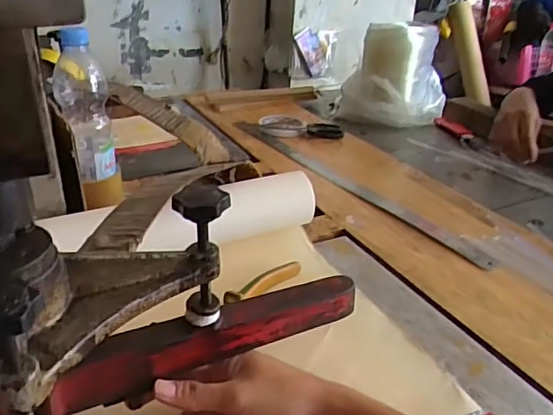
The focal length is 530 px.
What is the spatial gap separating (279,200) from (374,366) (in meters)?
0.236

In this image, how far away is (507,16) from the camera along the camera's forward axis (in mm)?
2126

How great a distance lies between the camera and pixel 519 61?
78.16 inches

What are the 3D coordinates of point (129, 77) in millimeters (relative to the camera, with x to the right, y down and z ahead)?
(-463, -410, 1688)

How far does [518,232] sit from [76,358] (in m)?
0.606

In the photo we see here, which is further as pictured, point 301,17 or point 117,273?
point 301,17

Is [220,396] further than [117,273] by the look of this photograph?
Yes

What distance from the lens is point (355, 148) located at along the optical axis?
1.012 m

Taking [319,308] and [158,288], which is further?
[319,308]

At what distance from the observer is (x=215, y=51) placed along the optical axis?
1773 millimetres

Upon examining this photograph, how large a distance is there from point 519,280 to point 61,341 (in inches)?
20.48

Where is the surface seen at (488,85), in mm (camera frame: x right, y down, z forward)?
(808, -465, 2040)

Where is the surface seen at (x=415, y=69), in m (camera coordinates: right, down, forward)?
(0.304, -0.304, 1.172)

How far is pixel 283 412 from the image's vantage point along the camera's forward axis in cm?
36.7

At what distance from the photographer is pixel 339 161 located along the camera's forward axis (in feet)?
3.241

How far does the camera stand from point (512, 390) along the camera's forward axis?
457 mm

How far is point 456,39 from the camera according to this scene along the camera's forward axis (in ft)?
6.826

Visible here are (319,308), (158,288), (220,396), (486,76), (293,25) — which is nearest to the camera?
(158,288)

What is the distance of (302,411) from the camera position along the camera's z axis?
367 mm

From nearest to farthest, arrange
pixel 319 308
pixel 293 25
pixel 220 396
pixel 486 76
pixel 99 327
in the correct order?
pixel 99 327 < pixel 220 396 < pixel 319 308 < pixel 293 25 < pixel 486 76

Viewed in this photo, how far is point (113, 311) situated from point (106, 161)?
0.447 metres

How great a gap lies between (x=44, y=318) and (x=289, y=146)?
0.783 meters

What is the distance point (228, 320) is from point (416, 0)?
5.787 feet
